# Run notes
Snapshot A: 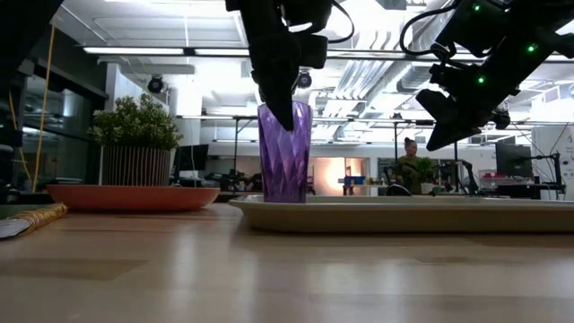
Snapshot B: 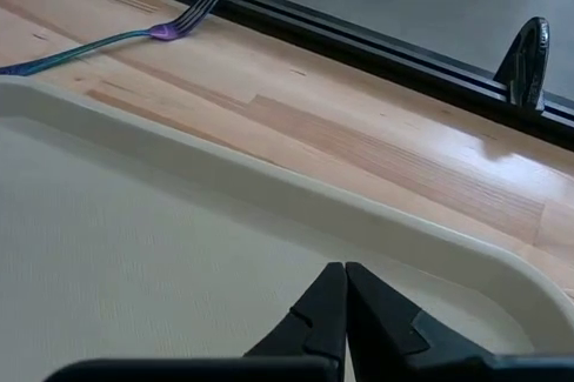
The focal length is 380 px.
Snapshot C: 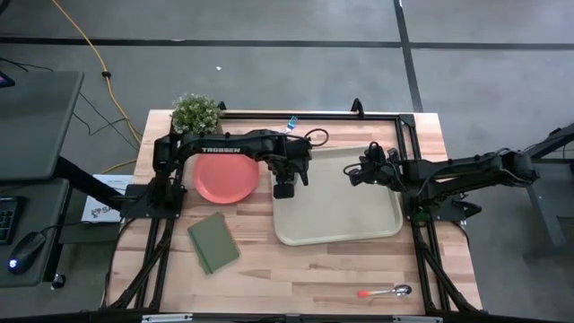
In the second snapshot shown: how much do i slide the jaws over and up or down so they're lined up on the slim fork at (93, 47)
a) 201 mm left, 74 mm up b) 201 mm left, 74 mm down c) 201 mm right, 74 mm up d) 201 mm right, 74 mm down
a) 201 mm left, 74 mm up
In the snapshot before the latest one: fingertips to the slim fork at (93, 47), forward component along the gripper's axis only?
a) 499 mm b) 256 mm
b) 256 mm
